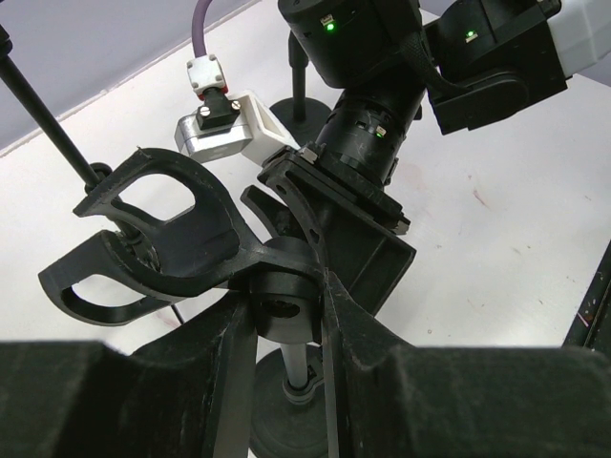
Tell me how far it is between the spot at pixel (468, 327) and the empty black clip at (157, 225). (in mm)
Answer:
about 373 millimetres
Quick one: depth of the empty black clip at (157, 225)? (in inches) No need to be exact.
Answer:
about 5 inches
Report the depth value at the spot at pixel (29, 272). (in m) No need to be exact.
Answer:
about 0.43 metres
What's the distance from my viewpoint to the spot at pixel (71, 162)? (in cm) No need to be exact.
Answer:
about 26 centimetres
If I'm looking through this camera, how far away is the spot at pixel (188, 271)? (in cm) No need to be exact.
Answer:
about 11 centimetres
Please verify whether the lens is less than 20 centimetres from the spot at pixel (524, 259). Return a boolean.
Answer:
false
